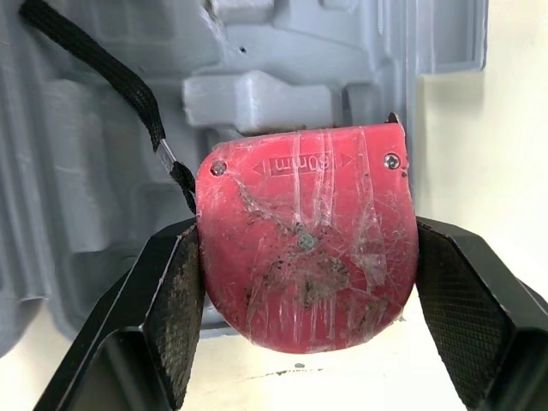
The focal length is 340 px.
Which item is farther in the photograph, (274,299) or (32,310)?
(32,310)

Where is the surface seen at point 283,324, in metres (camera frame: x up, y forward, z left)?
(-0.029, 0.082, -0.003)

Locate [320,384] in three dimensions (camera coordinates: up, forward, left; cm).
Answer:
(-7.4, 13.7, -2.0)

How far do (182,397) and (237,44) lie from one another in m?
0.098

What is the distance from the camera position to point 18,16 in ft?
0.292

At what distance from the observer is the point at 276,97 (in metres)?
0.103

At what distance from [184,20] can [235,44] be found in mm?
17

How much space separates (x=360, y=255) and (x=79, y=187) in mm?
85

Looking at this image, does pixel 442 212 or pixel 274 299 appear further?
pixel 442 212

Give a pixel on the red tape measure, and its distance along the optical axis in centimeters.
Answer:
[305, 274], 8.2 centimeters

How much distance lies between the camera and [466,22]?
9.8 cm

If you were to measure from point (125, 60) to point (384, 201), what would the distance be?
0.088 m

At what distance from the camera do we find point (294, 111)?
0.345ft

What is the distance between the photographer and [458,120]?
11.9 cm

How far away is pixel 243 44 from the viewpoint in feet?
0.341

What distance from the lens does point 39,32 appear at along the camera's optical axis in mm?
93

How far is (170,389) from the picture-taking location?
63mm

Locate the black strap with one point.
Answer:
(128, 84)

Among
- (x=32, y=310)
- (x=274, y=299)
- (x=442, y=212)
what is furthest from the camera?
(x=442, y=212)
